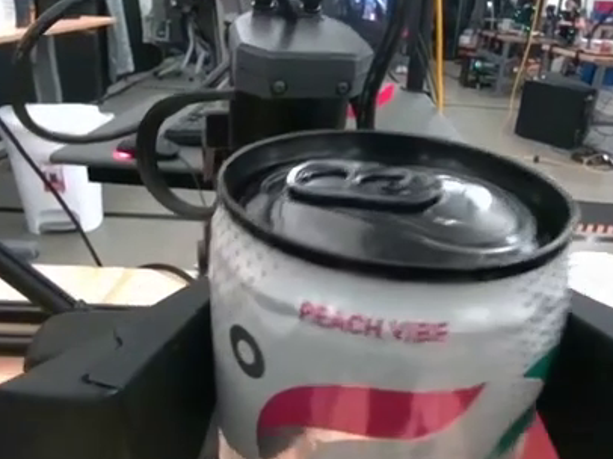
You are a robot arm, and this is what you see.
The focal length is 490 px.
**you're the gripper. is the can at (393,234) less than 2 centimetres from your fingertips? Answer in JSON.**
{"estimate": false}

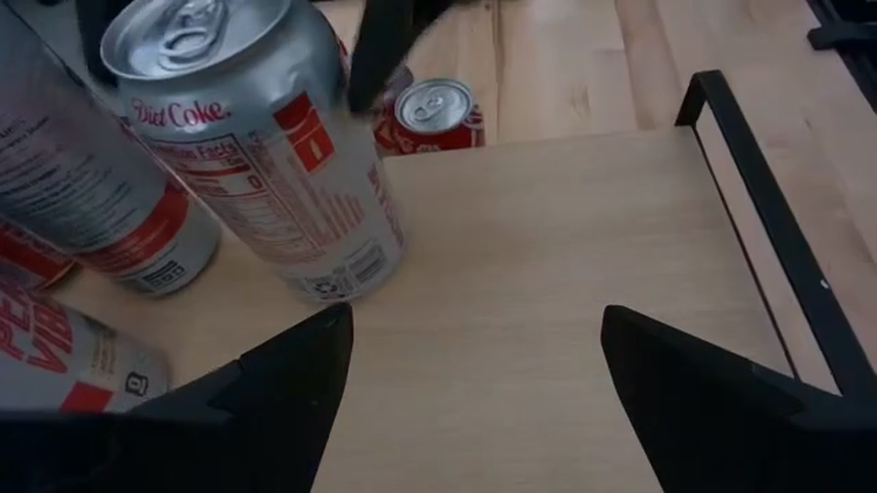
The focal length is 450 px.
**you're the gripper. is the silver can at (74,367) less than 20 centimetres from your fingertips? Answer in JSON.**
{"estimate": true}

